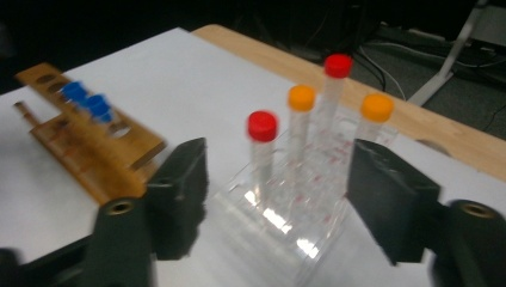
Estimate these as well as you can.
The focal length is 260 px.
[request] If this image were split down the middle into two tiles, which tile would lack the part of the two-tier wooden test-tube rack at column 78, row 140, right or left?
[reply] right
[request] If the two-tier wooden test-tube rack at column 78, row 140 were nudged away from the picture's centre line, which way would it travel, right or left?
[reply] left
